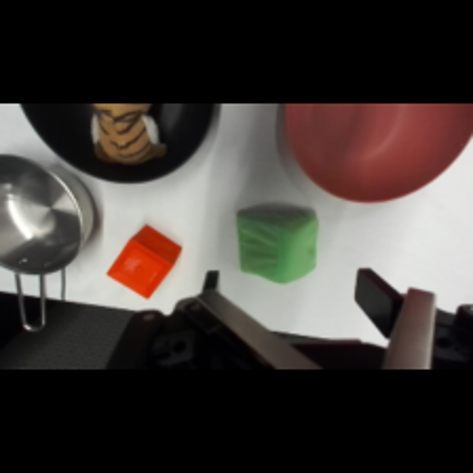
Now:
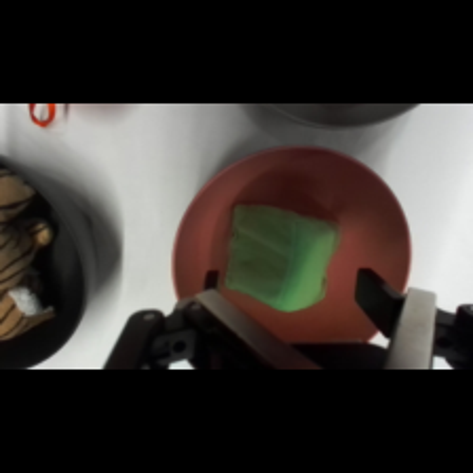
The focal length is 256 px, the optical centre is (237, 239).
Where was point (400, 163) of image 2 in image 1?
out of view
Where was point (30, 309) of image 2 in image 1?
[154, 137]
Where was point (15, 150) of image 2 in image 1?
out of view
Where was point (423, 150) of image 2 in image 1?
out of view
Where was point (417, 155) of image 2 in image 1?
out of view
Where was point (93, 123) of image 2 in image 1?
out of view
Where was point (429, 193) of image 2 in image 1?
out of view
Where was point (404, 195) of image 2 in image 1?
out of view
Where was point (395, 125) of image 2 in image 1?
out of view
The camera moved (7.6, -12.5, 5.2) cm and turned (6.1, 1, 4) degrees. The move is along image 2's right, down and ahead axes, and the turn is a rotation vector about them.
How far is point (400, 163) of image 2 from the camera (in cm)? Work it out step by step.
Same point in image 1: out of view, so can't triangulate
Estimated depth ≈ 22.8 cm
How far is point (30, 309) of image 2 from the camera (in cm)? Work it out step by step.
Same point in image 1: (154, 137)
Lens distortion: small
Without the rotation = (154, 137) rotated by (-6.1, -1, -4) degrees = (146, 173)
Shift in y = 173 − 309 = -136 px
Pixels from centre = 173 − 239 = -66 px
Depth = (focal length × move down − pixels from centre × move ahead) ÷ shift = (256 × (-12.5) − (-66) × 5.2) ÷ (-136) = (-3200 − (-343.2)) ÷ (-136) = -2856.8 ÷ (-136) = 21.0 cm
